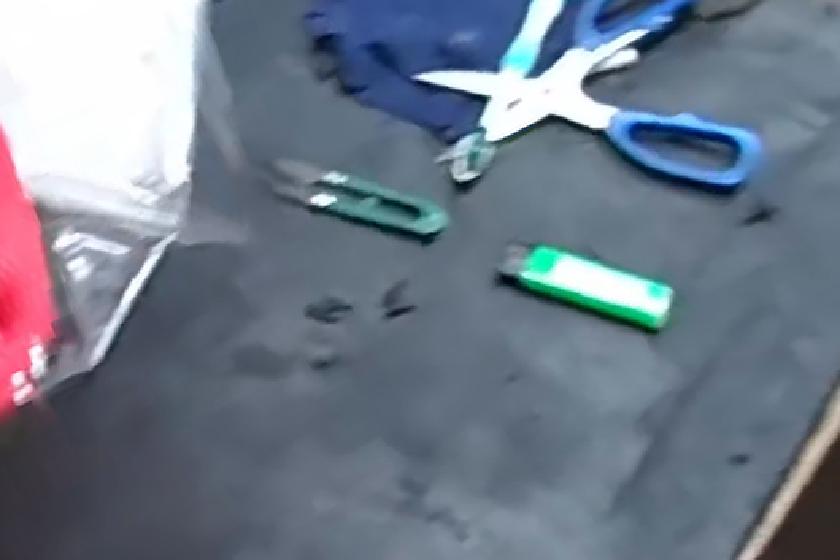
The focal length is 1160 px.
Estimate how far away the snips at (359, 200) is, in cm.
59.6
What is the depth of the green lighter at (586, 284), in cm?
55.8
